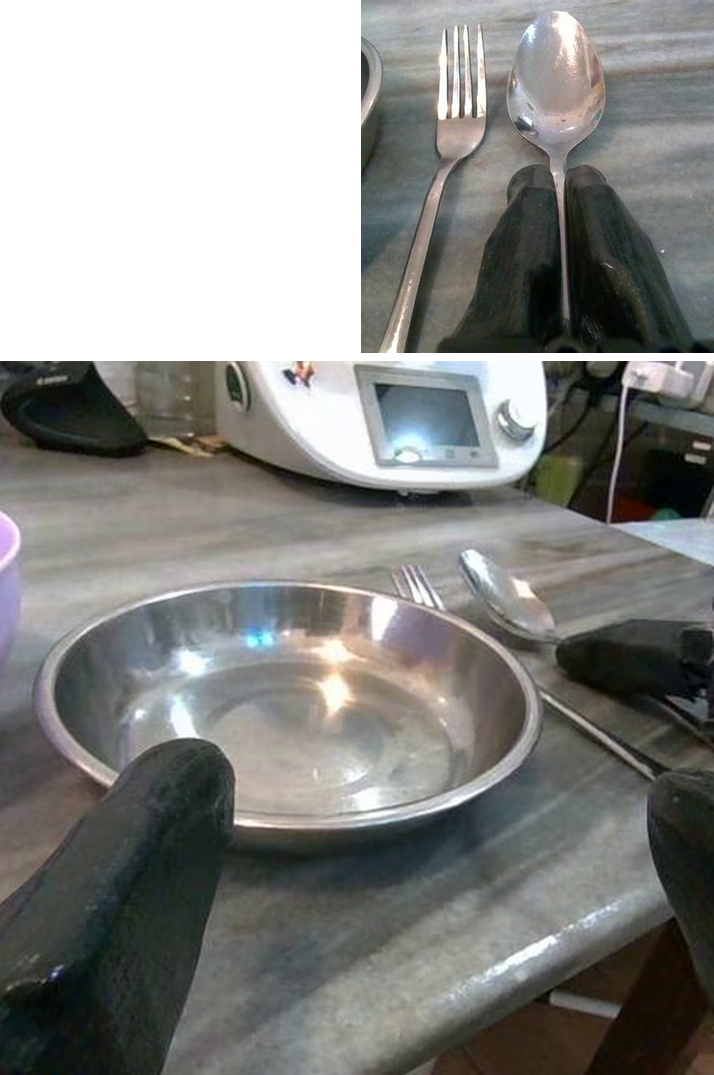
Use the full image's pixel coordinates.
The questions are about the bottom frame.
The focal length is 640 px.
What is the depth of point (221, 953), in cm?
15.9
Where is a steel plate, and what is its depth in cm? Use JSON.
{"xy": [296, 704], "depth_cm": 25.2}
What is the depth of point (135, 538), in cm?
39.4
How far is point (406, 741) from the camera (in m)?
0.242
